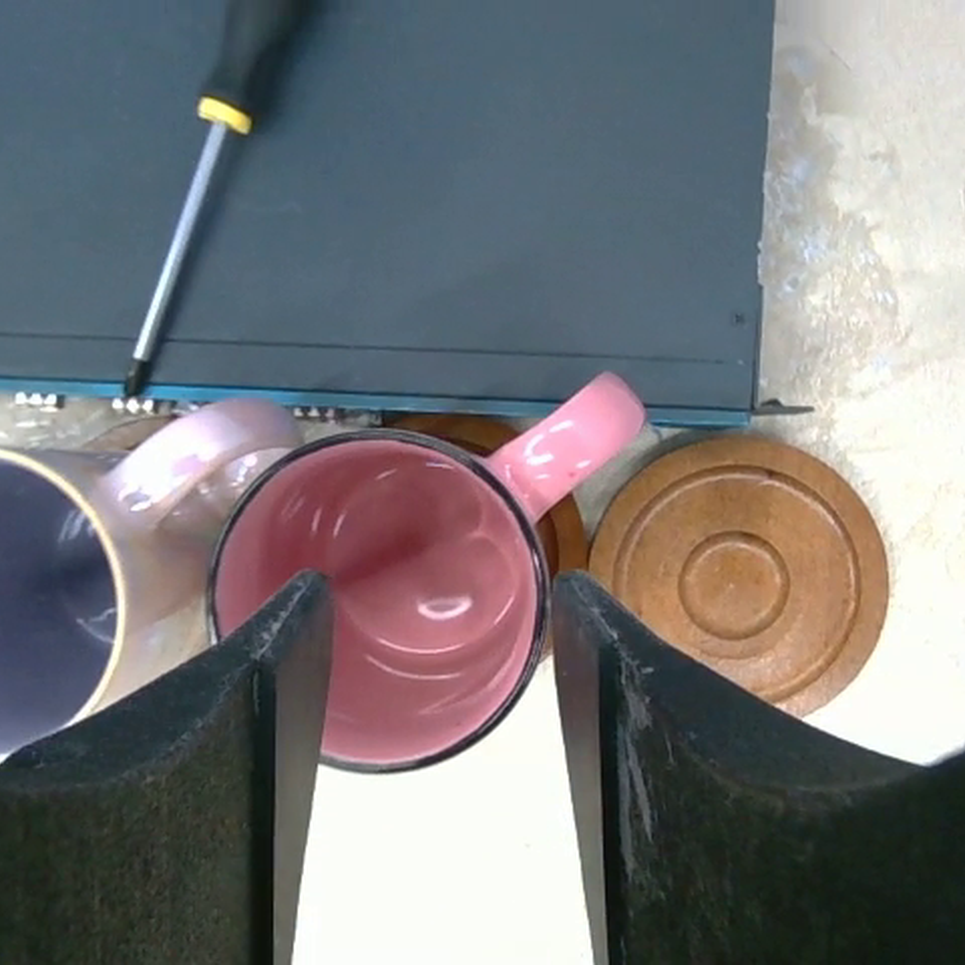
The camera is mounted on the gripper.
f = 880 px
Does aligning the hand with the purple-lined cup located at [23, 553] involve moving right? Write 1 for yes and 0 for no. 0
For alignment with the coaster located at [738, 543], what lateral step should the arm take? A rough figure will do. 11 cm to the right
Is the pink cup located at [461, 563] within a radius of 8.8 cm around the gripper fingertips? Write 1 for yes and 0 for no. 0
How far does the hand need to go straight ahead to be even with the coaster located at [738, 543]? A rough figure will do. 11 cm
